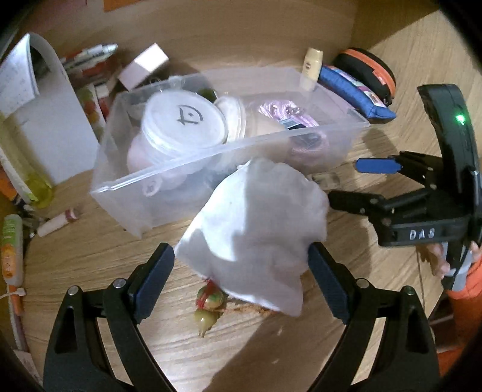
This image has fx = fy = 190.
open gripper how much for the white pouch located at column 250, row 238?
3.1 inches.
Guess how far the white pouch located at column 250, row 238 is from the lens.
4.1 inches.
